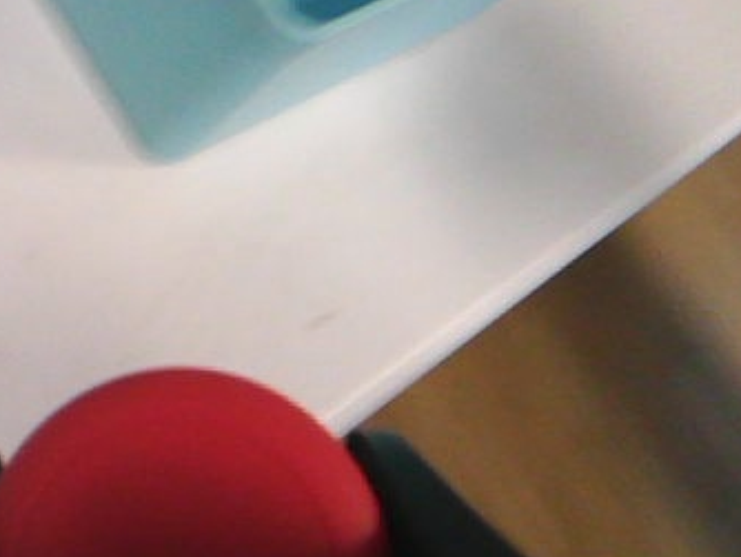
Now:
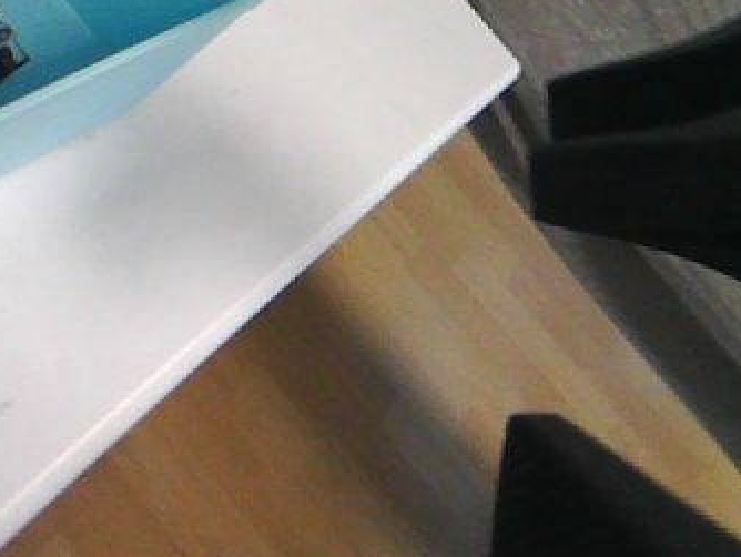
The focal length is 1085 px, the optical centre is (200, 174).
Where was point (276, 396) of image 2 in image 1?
[555, 339]
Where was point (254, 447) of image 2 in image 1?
[528, 388]
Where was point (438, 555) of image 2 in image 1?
[723, 527]
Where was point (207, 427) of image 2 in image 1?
[480, 362]
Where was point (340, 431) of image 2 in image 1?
[623, 384]
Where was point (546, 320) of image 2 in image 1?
out of view
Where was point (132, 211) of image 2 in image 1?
[462, 132]
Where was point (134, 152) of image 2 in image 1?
[467, 69]
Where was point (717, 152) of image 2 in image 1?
out of view
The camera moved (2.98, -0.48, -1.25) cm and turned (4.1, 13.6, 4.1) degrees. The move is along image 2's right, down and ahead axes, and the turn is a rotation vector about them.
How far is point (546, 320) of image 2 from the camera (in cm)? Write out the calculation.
In image 1: out of view, so can't triangulate
Depth by eye ≈ 187.2 cm
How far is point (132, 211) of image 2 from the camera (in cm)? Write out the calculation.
In image 1: (462, 132)
Lens distortion: small
Corrected for the turn = (462, 132) rotated by (-4.1, -13.6, -4.1) degrees = (199, 201)
Disparity in x = 199 − 132 = 67 px
Pixels from centre = 199 − 200 = -1 px
Depth = (focal length × move right − pixels from centre × move ahead) / disparity = (1085 × 2.98 − (-1) × (-1.25)) / 67 = (3233.3 − 1.25) / 67 = 3232.05 / 67 = 48.2 cm
